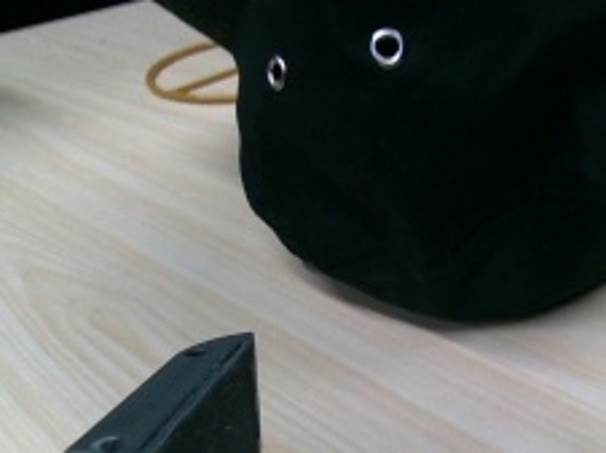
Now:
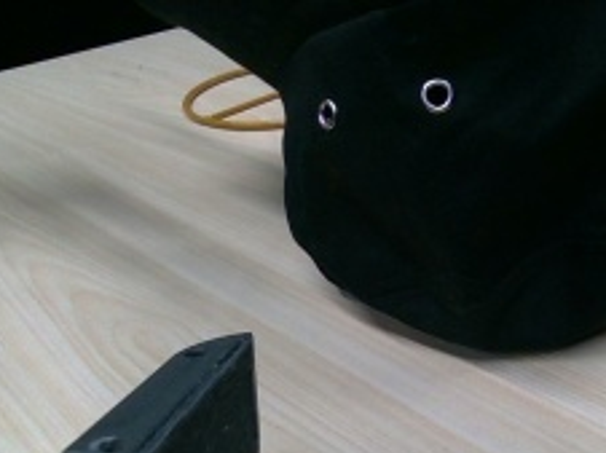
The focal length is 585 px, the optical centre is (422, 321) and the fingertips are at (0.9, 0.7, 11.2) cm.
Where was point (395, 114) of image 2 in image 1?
[345, 70]
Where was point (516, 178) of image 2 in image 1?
[474, 138]
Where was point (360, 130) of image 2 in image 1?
[310, 88]
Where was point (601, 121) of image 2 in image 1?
[563, 78]
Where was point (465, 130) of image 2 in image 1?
[418, 85]
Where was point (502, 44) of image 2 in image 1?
out of view
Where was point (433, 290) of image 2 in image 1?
[394, 259]
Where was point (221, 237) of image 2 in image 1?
[181, 211]
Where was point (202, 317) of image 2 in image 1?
[161, 294]
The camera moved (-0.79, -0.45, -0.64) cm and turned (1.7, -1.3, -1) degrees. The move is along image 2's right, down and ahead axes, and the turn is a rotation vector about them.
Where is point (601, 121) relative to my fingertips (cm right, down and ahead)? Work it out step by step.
Match in image 1: (563, 78)
Lens distortion: small
With the camera's turn undone = (563, 78) rotated by (-1.7, 1.3, 1) degrees = (579, 99)
Disparity in x = 579 - 601 = -22 px
Pixels from centre = 579 - 422 = 157 px
Depth = (focal length * move right - pixels from centre * move ahead) / disparity = (585 * (-0.79) - 157 * (-0.64)) / (-22) = (-462.15 - (-100.48)) / (-22) = -361.67 / (-22) = 16.4 cm
Right of the camera = (x - centre x) * depth / focal length = (601 - 422) * 16.4 / 585 = 5.0 cm
Down from the camera = (y - centre y) * depth / focal length = (121 - 321) * 16.4 / 585 = -5.6 cm
From the fingertips = (right, down, depth) - fingertips = (5.0, -5.6, 16.4) - (0.9, 0.7, 11.2) = (4.1, -6.3, 5.2) cm
Between the fingers? no
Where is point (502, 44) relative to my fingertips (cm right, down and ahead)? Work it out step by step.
Match in image 1: out of view, so can't triangulate
Depth ≈ 15.6 cm
Right of the camera = (x - centre x) * depth / focal length = (502 - 422) * 15.6 / 585 = 2.1 cm
Down from the camera = (y - centre y) * depth / focal length = (44 - 321) * 15.6 / 585 = -7.4 cm
From the fingertips = (right, down, depth) - fingertips = (2.1, -7.4, 15.6) - (0.9, 0.7, 11.2) = (1.2, -8.1, 4.4) cm
Between the fingers? no
